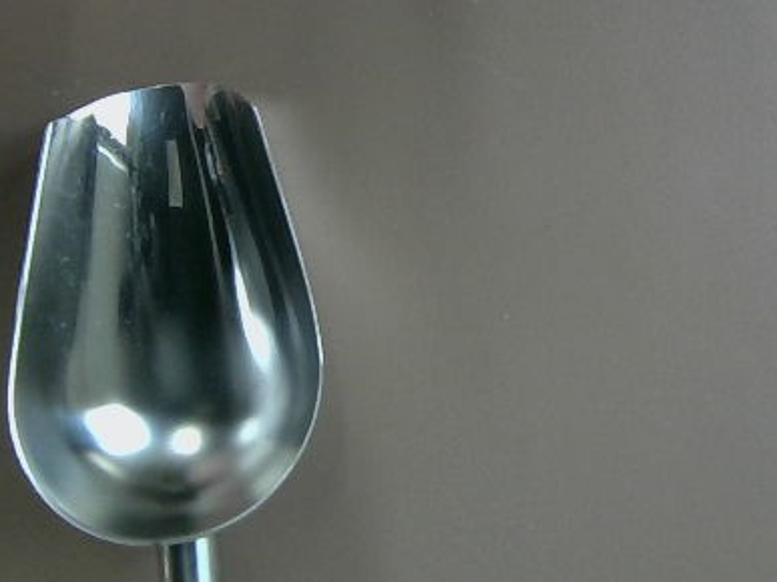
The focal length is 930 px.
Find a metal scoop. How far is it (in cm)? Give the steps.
Pixel: (167, 342)
Opposite edges: (146, 543), (197, 84)
Size in pixels = √((197 - 146)² + (543 - 84)²) = 462 px
Real size ≈ 14.7 cm
Depth = focal length × real size / size in pixels = 930 × 14.7 / 462 = 29.6 cm
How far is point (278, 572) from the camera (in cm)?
32.8
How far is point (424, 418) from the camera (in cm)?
33.1
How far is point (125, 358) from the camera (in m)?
0.30
